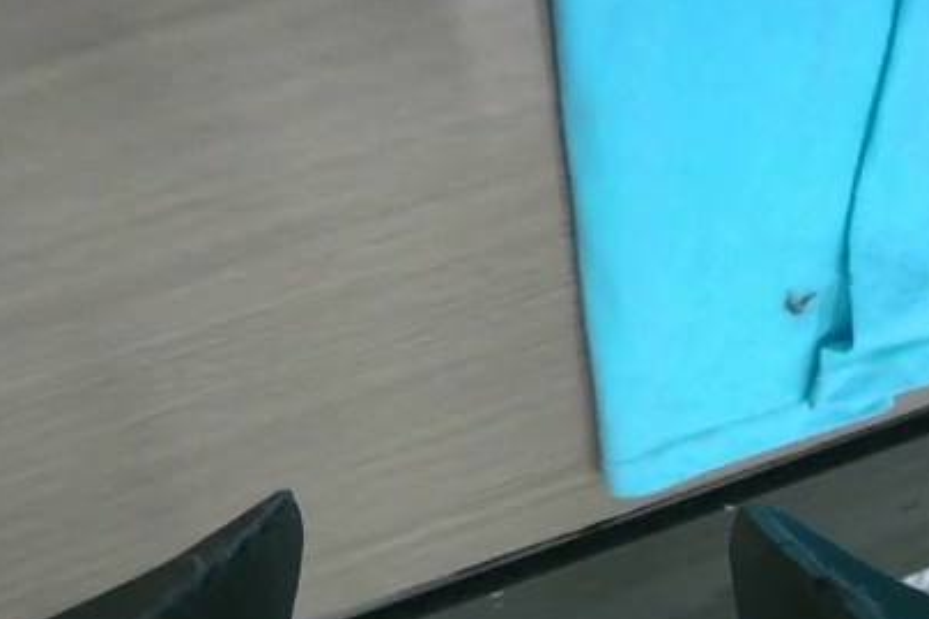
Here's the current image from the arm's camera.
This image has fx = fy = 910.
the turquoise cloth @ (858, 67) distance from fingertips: 20 cm.
